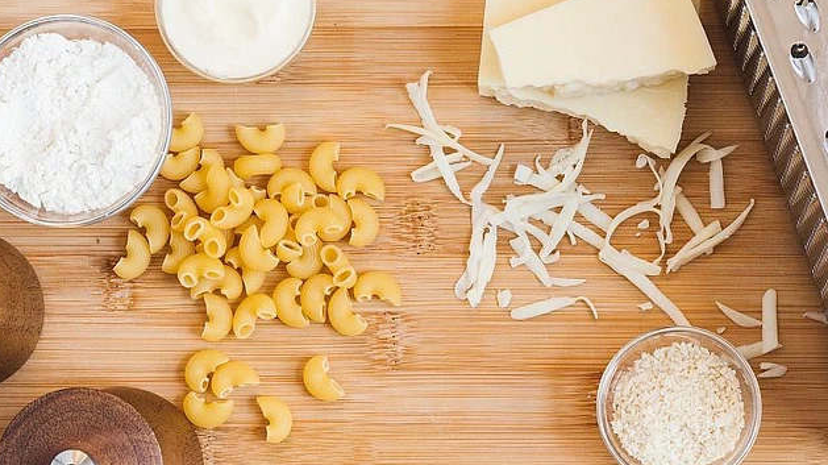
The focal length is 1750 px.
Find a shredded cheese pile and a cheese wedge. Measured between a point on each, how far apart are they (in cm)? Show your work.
Shredded cheese pile: at (565, 212), depth ~ 67.0 cm
Cheese wedge: at (607, 37), depth ~ 65.4 cm
Difference across the image ~ 6.7 cm
Depth difference = 67.0 - 65.4 = 1.6 cm
Straight-line distance = sqrt(difference across the image**2 + depth difference**2) = sqrt(6.7**2 + 1.6**2) = 6.9 cm
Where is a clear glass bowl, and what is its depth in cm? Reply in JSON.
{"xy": [69, 32], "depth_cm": 67.3}
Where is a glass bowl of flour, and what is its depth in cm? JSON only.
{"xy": [66, 121], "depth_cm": 65.3}
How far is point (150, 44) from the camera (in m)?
0.687
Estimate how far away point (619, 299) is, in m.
0.674
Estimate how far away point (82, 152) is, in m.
0.651
